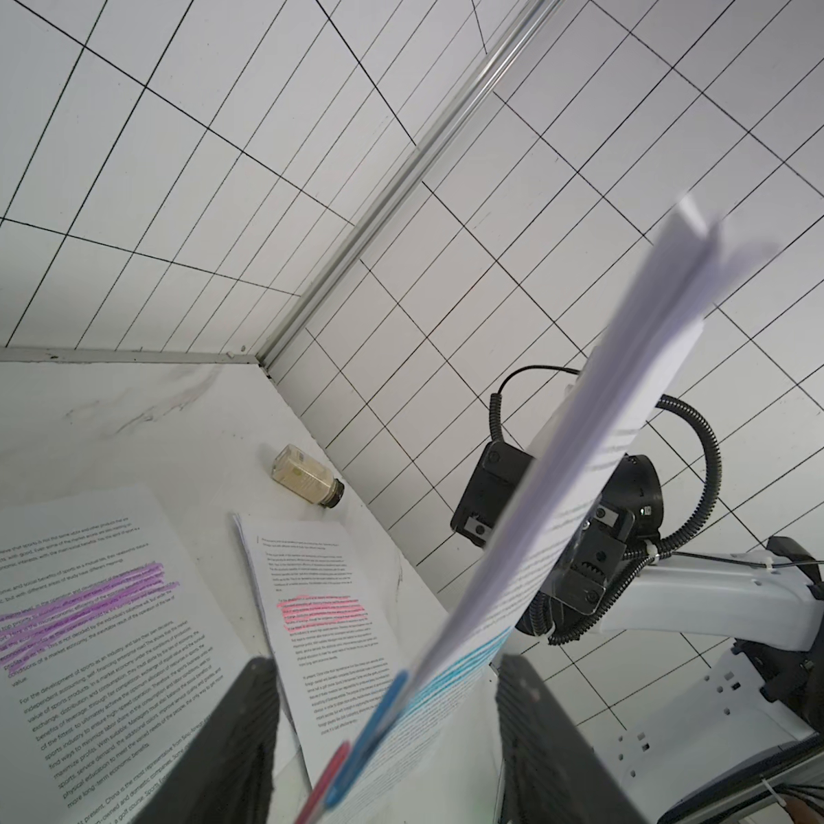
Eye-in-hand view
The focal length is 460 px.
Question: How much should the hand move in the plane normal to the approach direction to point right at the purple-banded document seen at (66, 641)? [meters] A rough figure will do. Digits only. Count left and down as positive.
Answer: (0.24, 0.22)

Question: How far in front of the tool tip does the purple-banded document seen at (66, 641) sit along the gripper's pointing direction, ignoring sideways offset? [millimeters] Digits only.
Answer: 181

